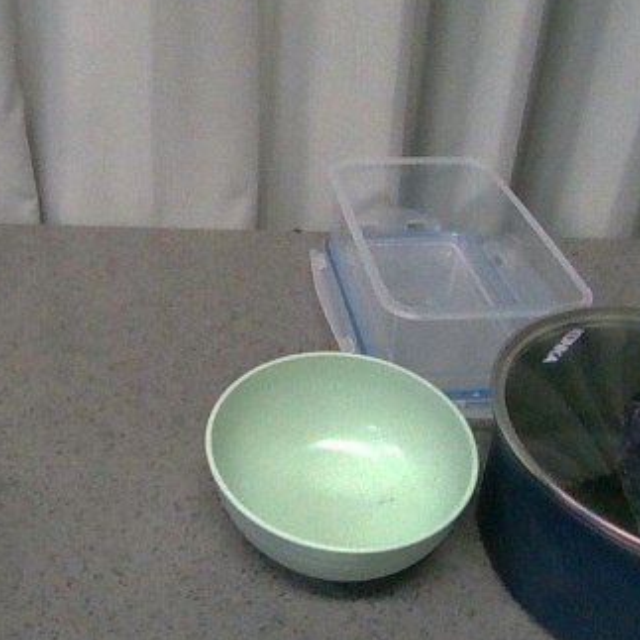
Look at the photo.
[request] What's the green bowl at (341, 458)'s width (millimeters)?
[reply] 128 mm.
